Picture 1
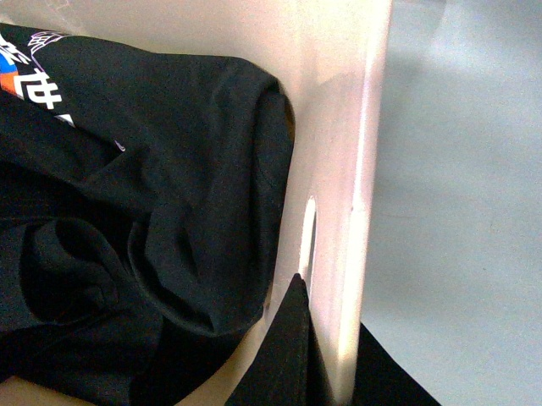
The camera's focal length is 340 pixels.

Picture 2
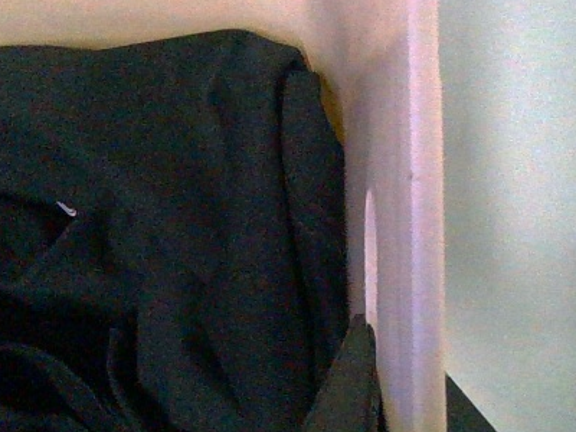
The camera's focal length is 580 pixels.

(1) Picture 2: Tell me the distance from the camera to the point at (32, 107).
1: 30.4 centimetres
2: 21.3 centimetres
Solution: 2: 21.3 centimetres
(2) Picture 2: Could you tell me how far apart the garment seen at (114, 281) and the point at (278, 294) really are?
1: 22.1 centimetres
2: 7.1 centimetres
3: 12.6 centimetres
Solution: 2: 7.1 centimetres
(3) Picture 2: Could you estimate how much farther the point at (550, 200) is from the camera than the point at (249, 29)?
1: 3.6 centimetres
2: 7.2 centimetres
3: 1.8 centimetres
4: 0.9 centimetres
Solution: 2: 7.2 centimetres
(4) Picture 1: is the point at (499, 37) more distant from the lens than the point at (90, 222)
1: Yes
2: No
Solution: 1: Yes
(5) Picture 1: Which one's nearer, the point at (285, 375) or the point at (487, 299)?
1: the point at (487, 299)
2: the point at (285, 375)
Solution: 2: the point at (285, 375)
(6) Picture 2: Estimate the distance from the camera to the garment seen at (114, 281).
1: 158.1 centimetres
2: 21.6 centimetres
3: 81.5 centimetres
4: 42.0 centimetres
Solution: 2: 21.6 centimetres
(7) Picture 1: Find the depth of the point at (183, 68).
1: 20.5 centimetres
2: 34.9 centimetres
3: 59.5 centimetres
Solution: 1: 20.5 centimetres
